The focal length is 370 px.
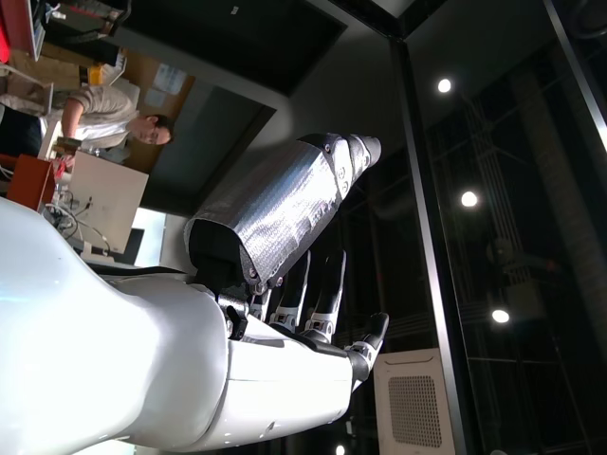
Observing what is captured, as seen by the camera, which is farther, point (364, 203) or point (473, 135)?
point (364, 203)

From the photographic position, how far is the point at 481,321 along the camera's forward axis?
10.653 ft

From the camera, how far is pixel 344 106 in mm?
3966

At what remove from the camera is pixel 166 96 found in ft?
14.543

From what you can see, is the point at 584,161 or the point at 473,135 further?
the point at 473,135

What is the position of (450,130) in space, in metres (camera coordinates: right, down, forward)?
(1.485, -1.033, 3.837)

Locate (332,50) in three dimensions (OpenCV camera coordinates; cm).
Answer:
(23.5, -165.6, 341.3)

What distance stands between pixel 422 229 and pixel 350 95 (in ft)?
11.344

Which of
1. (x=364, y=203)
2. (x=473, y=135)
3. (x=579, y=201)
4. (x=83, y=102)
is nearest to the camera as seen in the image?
(x=83, y=102)

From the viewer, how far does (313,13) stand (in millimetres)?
3206

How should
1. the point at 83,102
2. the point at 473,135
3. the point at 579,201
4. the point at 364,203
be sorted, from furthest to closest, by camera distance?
1. the point at 364,203
2. the point at 473,135
3. the point at 579,201
4. the point at 83,102

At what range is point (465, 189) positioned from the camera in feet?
11.756

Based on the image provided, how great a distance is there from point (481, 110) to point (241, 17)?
2.418 meters

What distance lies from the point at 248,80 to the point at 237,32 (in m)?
0.488

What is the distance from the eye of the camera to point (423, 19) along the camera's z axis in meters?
0.863

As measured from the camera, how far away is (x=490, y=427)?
304.9cm

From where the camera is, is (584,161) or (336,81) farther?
(336,81)

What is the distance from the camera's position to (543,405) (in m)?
2.796

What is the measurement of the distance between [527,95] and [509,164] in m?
0.634

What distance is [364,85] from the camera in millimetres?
3727

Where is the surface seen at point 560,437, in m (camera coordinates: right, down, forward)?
(1.861, 1.530, 2.701)

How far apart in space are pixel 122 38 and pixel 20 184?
2.853 metres

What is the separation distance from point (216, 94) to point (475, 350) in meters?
3.667
